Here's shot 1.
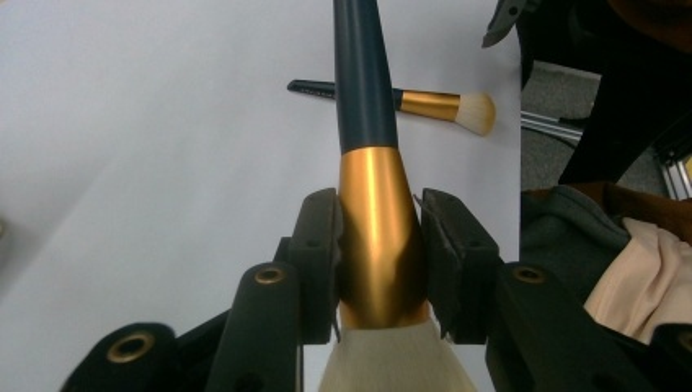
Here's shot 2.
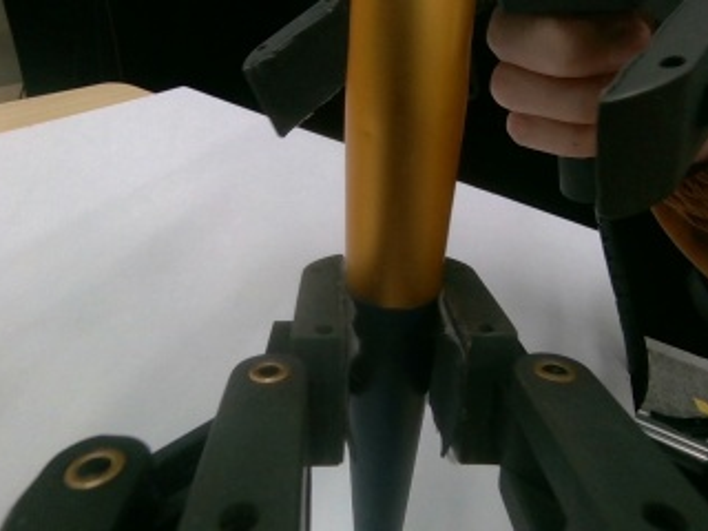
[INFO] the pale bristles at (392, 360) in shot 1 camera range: 70 mm.
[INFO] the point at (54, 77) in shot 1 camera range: 287 mm.
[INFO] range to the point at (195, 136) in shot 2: 454 mm.
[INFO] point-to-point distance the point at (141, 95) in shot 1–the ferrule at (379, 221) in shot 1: 280 mm.
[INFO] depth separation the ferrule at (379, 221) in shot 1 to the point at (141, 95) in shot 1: 202 mm.
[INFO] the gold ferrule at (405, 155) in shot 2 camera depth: 65 mm.
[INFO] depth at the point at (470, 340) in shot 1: 72 mm.
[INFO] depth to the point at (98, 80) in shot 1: 289 mm.
